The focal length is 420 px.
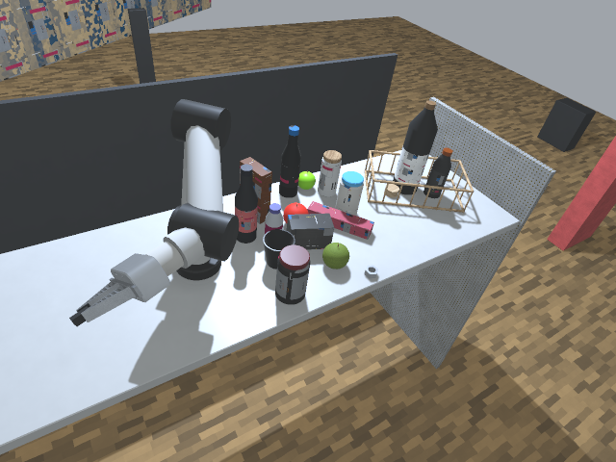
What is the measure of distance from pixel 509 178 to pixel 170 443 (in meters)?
1.562

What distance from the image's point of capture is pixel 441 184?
4.562ft

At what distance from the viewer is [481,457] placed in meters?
1.708

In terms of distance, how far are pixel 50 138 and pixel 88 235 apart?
12.00 inches

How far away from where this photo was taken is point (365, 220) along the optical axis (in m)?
1.242

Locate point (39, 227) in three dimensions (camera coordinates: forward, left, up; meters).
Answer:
(1.328, 0.844, 0.011)

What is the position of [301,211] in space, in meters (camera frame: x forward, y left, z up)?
(1.202, 0.018, 0.056)

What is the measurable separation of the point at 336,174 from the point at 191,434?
116.8cm

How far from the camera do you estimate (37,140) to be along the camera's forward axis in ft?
3.820

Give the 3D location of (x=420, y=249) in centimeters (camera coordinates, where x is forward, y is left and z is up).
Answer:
(123.0, -32.7, -5.5)

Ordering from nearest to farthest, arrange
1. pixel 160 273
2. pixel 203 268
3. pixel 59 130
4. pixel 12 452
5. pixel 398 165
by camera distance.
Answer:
1. pixel 160 273
2. pixel 203 268
3. pixel 59 130
4. pixel 398 165
5. pixel 12 452

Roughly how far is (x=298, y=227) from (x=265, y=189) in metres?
0.147

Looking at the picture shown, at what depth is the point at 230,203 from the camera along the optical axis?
50.93 inches

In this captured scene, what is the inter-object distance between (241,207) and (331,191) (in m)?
0.367

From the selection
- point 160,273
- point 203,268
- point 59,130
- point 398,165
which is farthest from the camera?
point 398,165

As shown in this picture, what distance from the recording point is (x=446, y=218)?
135.6 cm

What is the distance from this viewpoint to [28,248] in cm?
107.4

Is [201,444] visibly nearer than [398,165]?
No

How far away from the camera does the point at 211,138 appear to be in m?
0.858

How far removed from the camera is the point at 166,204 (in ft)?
5.006

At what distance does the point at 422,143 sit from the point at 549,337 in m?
1.522

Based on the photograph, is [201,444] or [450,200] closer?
[450,200]
